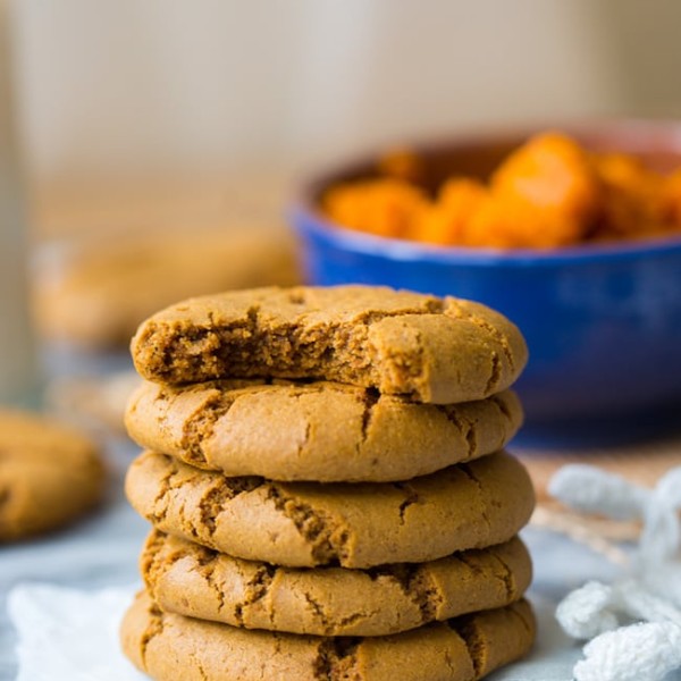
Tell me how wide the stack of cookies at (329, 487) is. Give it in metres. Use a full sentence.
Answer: Measured across, the stack of cookies at (329, 487) comes to 0.078 m.
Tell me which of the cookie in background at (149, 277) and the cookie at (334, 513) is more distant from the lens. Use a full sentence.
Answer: Between the cookie in background at (149, 277) and the cookie at (334, 513), the more distant from the lens is the cookie in background.
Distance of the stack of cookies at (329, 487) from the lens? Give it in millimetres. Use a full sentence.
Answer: The stack of cookies at (329, 487) has a depth from the camera of 286 mm.
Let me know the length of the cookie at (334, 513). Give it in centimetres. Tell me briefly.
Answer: End to end, the cookie at (334, 513) spans about 6.3 cm.
